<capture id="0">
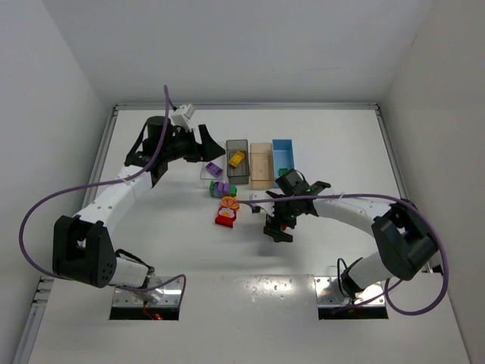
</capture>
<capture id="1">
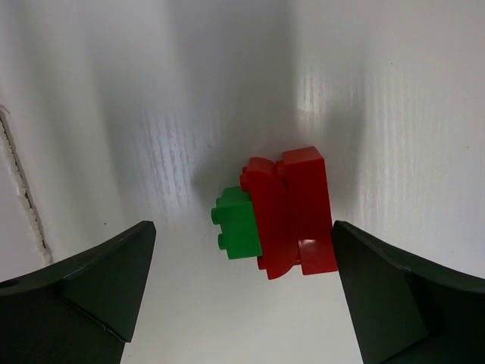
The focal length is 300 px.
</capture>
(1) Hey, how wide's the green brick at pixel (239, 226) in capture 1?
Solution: 19 mm
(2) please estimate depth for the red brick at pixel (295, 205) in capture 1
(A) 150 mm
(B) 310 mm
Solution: (A)
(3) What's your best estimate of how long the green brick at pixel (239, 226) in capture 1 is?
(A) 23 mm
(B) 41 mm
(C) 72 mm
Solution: (B)
